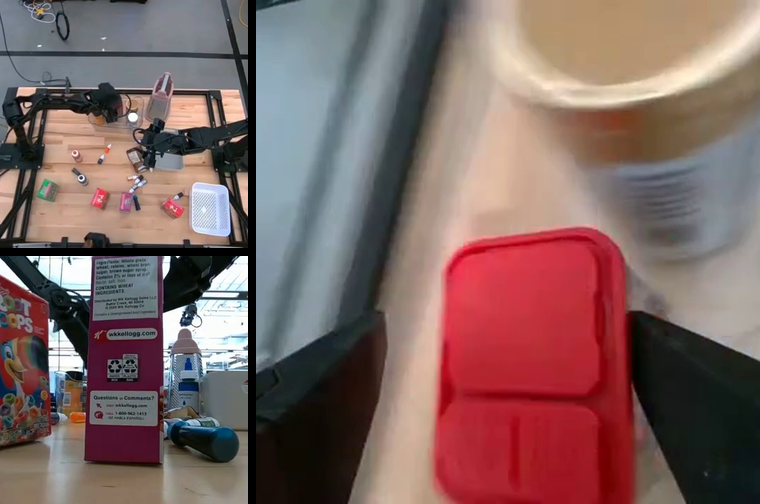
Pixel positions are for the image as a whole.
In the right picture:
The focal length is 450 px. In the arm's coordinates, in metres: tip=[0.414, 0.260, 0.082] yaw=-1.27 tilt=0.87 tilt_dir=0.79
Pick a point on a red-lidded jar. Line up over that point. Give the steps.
Red-lidded jar: at (533, 366)
Going straight down, the gripper lands at: (508, 334)
Gap right in the image ≈ 0.011 m
Gap up in the image ≈ -0.011 m
Image right, in the arm's axes = (cos(yaw), sin(yaw)) = (cos(-1.27), sin(-1.27)) = (0.296, -0.955)
Image up, in the arm's axes = (-sin(yaw), cos(yaw)) = (0.955, 0.296)
Move = gap right · image right + gap up · image up = 0.011 · (0.296, -0.955) + (-0.011) · (0.955, 0.296) = (-0.007, -0.014) m
Goal = tip + move = (0.414, 0.260) + (-0.007, -0.014) = (0.407, 0.246) m
Length of the move = √((-0.007)² + (-0.014)²) = 0.016 m
Already lined up (within 0.02 m)? 0.016 < 0.02, so yes
